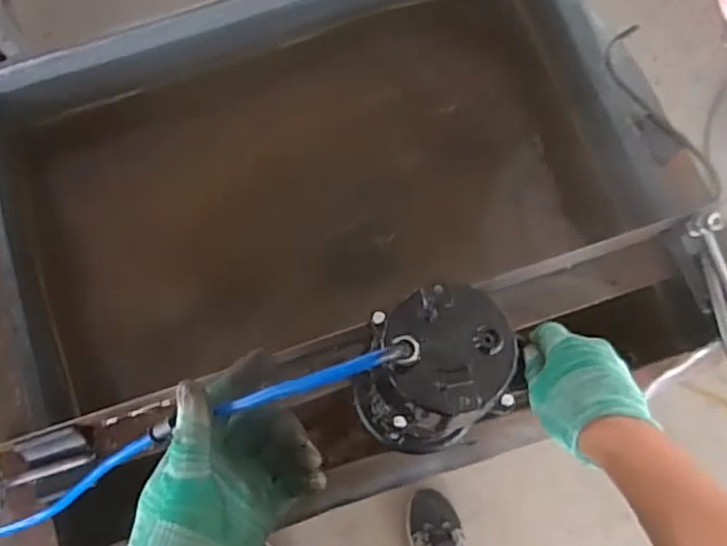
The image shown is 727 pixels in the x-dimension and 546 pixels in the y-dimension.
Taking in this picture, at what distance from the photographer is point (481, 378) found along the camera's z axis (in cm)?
39.6

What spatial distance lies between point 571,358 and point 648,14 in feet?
4.69

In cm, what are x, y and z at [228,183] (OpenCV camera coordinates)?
(-16.8, -10.8, 78.7)

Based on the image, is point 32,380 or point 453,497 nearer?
point 32,380

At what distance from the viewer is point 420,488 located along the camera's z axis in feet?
4.29

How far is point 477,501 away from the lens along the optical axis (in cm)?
132.3

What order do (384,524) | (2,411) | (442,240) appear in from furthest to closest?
(384,524)
(442,240)
(2,411)

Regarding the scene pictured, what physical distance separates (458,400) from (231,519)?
159 millimetres

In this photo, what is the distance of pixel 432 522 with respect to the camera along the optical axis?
1.25 meters

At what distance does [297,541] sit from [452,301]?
1.03m

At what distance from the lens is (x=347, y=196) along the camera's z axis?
85.6cm

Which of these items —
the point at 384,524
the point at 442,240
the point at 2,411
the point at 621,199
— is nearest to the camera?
the point at 2,411

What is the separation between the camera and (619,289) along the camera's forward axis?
658 mm

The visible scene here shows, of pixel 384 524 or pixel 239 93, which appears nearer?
pixel 239 93

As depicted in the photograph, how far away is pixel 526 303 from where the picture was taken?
0.65m

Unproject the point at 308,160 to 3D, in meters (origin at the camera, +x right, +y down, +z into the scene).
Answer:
(-0.073, -0.143, 0.836)

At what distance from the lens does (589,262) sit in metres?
0.66

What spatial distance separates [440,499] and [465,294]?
0.99 meters

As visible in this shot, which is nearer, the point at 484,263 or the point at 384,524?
the point at 484,263

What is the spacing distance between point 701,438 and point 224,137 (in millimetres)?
1310

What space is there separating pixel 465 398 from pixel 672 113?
145.1 cm

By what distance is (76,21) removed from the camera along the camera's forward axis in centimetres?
160.9

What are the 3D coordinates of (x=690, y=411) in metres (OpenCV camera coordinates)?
(0.756, 0.326, 1.505)
